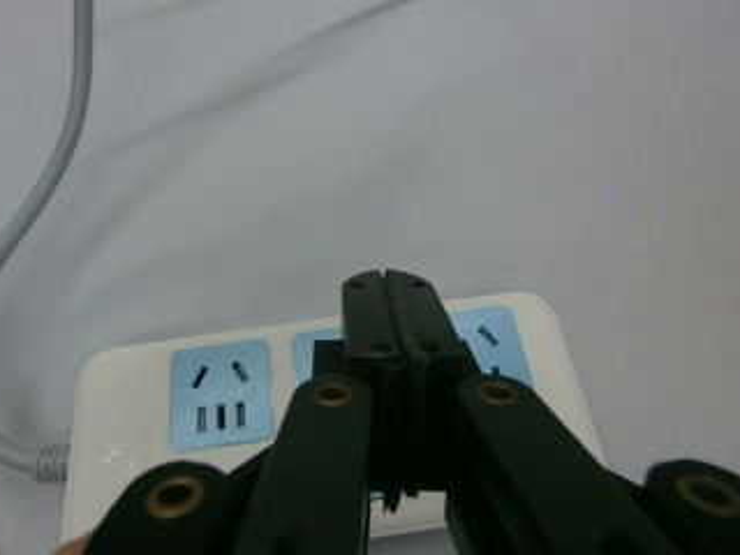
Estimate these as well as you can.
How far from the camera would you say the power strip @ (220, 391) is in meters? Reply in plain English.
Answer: Approximately 0.167 metres.
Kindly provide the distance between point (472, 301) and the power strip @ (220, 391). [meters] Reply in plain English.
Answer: I'd say 0.094 metres.
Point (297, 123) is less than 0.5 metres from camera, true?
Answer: Yep.
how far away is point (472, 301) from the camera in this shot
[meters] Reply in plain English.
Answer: 0.183 metres.
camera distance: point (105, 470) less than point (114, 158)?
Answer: Yep.
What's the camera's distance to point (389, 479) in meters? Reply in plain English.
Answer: 0.075 metres or so.
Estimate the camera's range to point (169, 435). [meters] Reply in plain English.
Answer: Its depth is about 0.161 metres.
